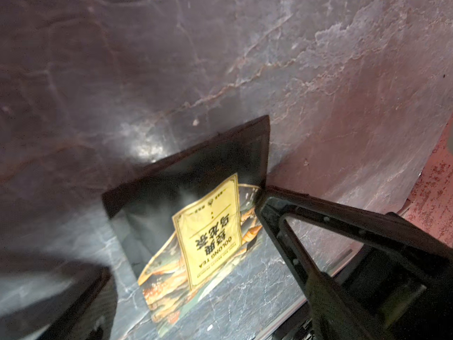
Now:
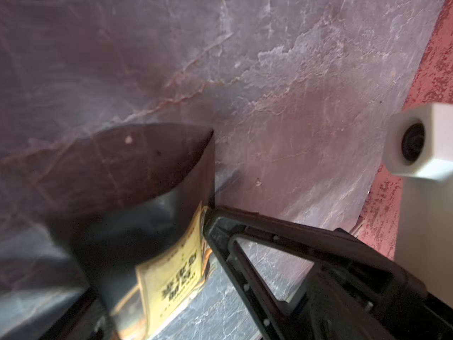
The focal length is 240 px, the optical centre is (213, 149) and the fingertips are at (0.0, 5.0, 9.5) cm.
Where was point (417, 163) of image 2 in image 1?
out of view
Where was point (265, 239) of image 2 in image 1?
[316, 219]
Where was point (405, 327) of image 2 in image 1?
out of view
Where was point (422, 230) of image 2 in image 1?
out of view
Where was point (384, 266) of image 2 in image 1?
[441, 253]
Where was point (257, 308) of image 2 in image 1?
[304, 279]
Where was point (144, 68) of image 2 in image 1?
[212, 56]
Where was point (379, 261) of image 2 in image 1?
[436, 248]
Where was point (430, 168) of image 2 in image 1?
out of view
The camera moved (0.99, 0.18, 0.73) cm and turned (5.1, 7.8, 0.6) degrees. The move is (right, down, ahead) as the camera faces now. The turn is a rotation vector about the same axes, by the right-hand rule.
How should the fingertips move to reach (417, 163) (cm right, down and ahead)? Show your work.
Same point in image 1: out of view, so can't triangulate
Estimated depth ≈ 11.0 cm
Right of the camera = (x - centre x) · depth / focal length = (417 - 213) · 11.0 / 240 = 9.3 cm
Down from the camera = (y - centre y) · depth / focal length = (163 - 149) · 11.0 / 240 = 0.6 cm
From the fingertips = (right, down, depth) - fingertips = (9.3, 0.6, 11.0) - (0.0, 5.0, 9.5) = (9.3, -4.4, 1.5) cm
Between the fingers? no
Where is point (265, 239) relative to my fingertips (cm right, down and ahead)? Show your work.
Same point in image 1: (316, 219)
Lens distortion: small
With the camera's turn undone = (316, 219) rotated by (-5.1, -7.8, -0.6) degrees = (282, 238)
Disparity in x = 282 - 265 = 17 px
Pixels from centre = 282 - 213 = 69 px
Depth = (focal length · move right - pixels from centre · move ahead) / disparity = (240 · 0.99 - 69 · 0.73) / 17 = (237.6 - 50.37) / 17 = 187.23 / 17 = 11.0 cm
Right of the camera ≈ 2.4 cm
Down from the camera ≈ 3.9 cm
From the fingertips = (right, down, depth) - fingertips = (2.4, 3.9, 11.0) - (0.0, 5.0, 9.5) = (2.4, -1.1, 1.5) cm
Between the fingers? no
